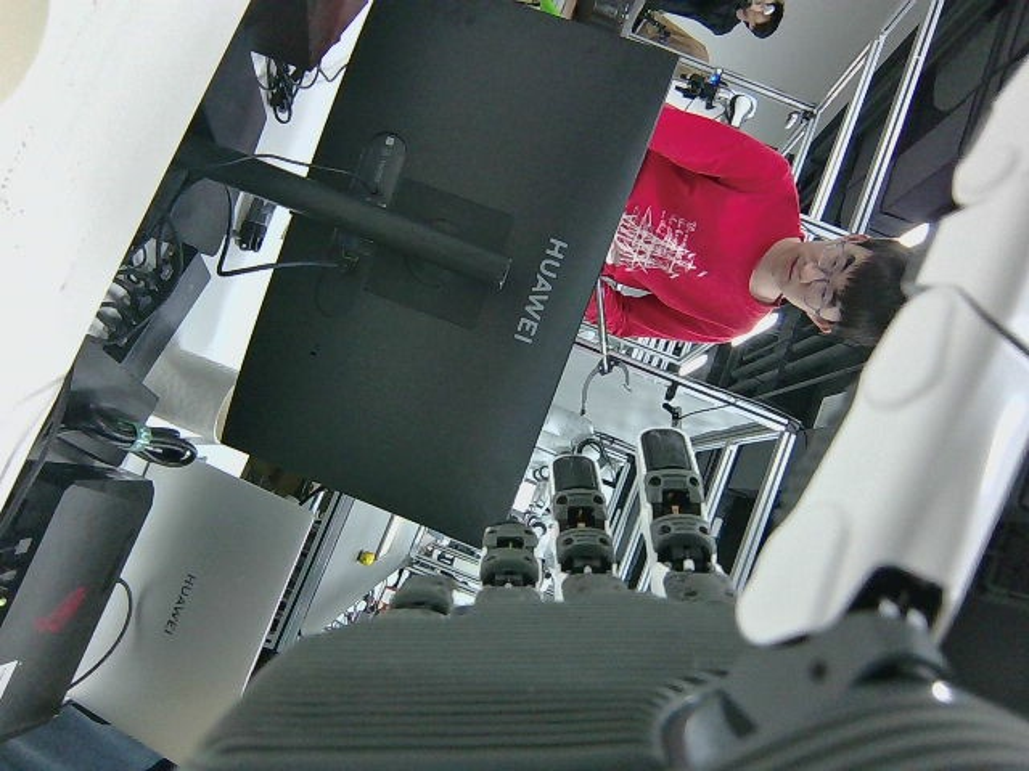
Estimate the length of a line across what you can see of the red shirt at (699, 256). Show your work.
Physical size ≈ 47.5 cm
Endpoints: (670, 337), (745, 136)
Size in pixels = √((745 - 670)² + (337 - 136)²) = 215 px
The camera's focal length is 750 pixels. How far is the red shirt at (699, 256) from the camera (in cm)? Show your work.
Distance = focal length · physical size / size in pixels = 750 · 47.5 / 215 = 165.7 cm
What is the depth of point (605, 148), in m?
0.737
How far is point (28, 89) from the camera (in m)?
0.414
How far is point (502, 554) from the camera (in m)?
0.230
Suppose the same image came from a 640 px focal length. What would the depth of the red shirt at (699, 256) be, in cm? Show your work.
Distance = focal length · physical size / size in pixels = 640 · 47.5 / 215 = 141.4 cm
